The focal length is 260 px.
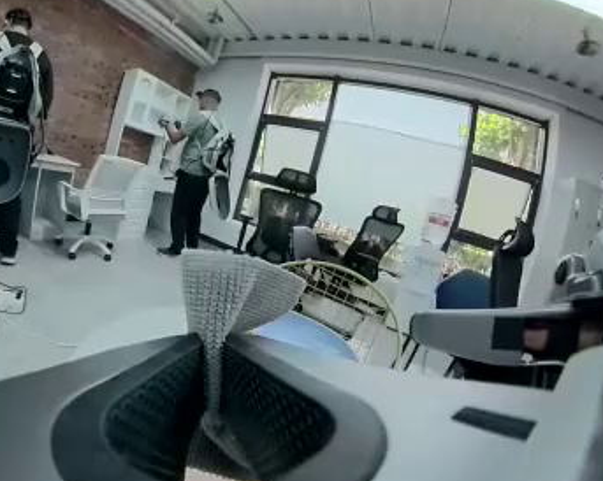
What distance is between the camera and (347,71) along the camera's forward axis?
2.822m

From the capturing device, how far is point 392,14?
81.46 inches

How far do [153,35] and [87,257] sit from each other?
276.9 centimetres

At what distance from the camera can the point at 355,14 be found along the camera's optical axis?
2.169 metres

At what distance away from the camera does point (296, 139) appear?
3282mm

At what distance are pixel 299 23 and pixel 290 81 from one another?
2.674ft

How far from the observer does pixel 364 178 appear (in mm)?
3117

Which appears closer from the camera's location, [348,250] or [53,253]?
[53,253]

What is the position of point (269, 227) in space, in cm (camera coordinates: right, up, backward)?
(-23.8, 9.9, -206.6)

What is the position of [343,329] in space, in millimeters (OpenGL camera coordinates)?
(207, -414, -1294)

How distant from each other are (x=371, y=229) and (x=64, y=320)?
8.612ft

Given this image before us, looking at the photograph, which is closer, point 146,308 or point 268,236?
point 146,308

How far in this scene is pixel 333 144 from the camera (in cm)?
316.5

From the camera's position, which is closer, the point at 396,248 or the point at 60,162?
the point at 60,162

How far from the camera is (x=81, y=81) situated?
171.2 centimetres

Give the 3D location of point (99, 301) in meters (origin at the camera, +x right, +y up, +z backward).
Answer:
(-1.156, -0.407, -1.263)

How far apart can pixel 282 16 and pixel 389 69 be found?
4.226 feet

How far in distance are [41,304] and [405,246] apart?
10.600ft

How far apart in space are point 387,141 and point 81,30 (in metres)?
3.503

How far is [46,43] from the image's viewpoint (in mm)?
1216

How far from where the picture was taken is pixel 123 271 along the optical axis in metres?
1.730
